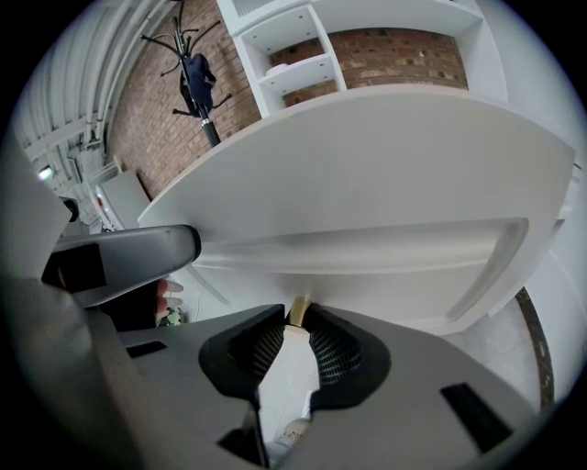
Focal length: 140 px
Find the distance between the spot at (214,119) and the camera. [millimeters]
698 mm
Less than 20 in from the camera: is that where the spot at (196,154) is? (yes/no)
No
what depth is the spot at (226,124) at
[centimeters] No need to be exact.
71 cm
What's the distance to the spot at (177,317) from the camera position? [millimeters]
751 mm
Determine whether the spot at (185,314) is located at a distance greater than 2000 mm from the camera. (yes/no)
No
